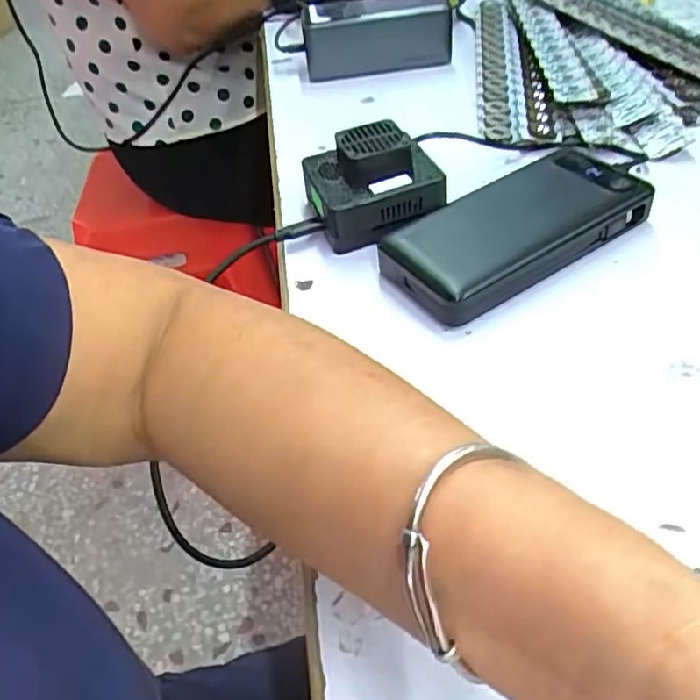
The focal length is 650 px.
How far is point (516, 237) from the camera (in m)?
0.375
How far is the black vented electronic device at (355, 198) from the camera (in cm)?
42.2
